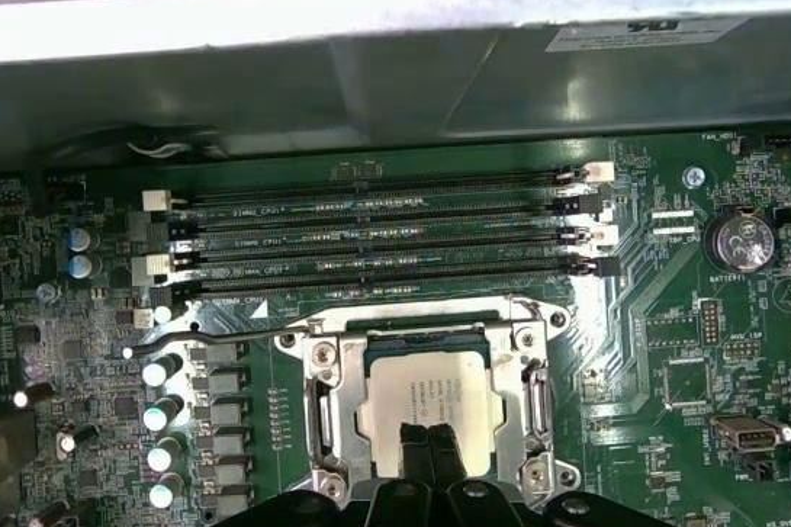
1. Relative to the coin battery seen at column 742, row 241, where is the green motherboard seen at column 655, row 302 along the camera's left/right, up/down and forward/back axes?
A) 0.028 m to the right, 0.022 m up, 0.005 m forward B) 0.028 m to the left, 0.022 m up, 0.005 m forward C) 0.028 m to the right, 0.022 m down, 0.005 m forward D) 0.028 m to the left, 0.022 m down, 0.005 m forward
D
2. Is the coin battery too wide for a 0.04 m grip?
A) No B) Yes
A
